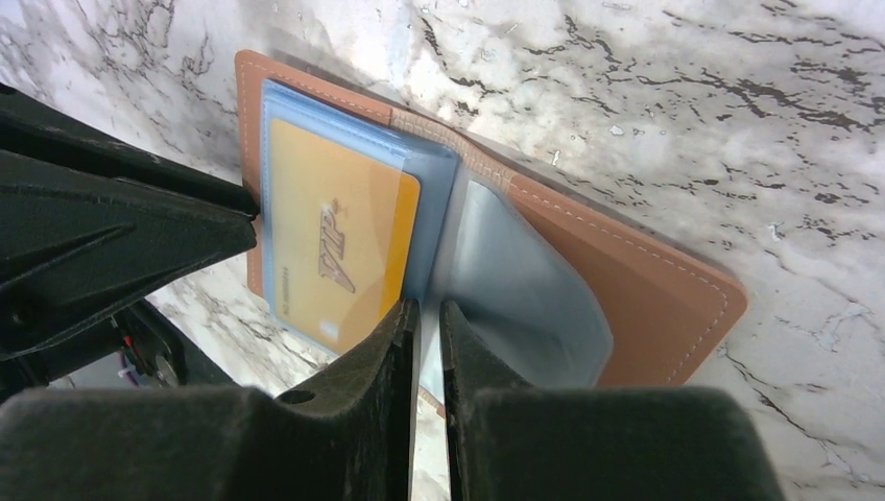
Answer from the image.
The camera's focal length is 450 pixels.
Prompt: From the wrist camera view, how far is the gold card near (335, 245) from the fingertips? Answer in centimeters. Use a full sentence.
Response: Measured at the fingertips, my distance to the gold card near (335, 245) is 4.0 centimetres.

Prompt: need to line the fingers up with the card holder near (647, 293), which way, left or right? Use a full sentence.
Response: To center on the card holder near (647, 293), the arm must translate right.

